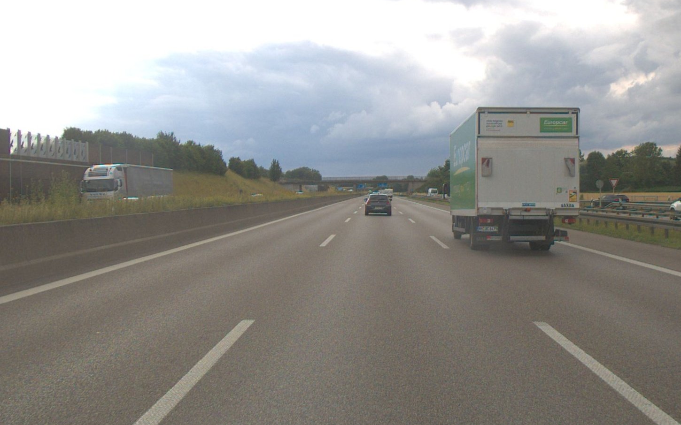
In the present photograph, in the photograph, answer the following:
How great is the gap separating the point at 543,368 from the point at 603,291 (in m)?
5.60

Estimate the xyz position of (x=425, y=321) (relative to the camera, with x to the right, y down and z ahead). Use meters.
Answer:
(1.01, 1.22, 8.91)

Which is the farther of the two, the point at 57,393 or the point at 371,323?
the point at 371,323

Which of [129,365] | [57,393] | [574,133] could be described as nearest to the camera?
[57,393]

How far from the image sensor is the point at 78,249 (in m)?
15.3

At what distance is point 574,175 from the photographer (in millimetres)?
17054

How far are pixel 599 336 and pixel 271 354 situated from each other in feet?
11.6

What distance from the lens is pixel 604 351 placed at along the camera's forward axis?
7.17m

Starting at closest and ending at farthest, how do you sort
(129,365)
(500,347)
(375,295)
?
(129,365) < (500,347) < (375,295)

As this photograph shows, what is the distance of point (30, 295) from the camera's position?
11.4 metres

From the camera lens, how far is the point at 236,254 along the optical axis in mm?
18442

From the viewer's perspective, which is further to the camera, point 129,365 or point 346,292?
point 346,292

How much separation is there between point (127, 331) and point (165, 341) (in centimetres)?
70

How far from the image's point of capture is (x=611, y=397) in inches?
218

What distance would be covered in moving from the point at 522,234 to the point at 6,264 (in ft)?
36.0

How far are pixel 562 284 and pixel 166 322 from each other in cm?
673

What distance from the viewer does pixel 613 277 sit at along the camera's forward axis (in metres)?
13.6

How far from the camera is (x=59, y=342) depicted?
781cm

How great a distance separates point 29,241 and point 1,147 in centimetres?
5830

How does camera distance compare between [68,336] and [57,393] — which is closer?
[57,393]

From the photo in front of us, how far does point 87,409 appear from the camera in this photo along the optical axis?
5.53 metres

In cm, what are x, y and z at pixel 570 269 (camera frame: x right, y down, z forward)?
(460, 109, 1496)

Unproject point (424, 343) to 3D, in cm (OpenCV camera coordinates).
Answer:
(86, 126, 769)
